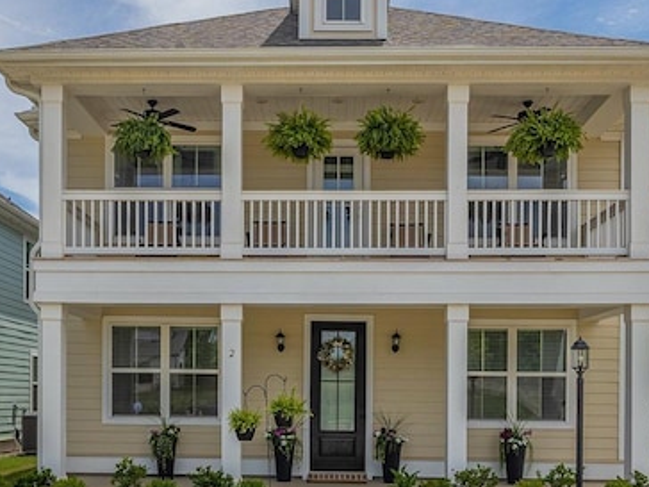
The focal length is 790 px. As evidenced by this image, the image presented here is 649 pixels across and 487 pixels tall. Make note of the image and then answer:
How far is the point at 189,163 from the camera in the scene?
12.1m

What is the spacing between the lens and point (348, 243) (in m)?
11.1

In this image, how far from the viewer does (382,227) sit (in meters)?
11.6

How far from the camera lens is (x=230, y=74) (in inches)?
387

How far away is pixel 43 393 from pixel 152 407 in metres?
2.39

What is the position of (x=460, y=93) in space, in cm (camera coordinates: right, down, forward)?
(169, -186, 981)

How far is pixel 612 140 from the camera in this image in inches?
473

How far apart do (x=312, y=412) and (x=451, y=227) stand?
3628 mm

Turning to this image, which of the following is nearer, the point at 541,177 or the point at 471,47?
the point at 471,47

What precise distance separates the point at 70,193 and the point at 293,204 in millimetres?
3131

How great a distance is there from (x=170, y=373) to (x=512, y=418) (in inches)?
200

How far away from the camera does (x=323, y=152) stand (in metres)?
10.1

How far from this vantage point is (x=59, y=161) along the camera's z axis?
9.95 meters

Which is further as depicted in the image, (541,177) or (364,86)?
(541,177)

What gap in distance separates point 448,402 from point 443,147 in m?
4.03

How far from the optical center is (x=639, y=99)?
384 inches

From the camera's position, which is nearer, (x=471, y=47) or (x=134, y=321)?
(x=471, y=47)

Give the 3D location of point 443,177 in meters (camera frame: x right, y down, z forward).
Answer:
(1.78, -0.99, 11.87)

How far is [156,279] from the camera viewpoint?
32.3 feet

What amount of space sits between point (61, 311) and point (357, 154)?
15.6 ft

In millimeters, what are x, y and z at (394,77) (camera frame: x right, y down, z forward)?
(880, -2067, 9876)
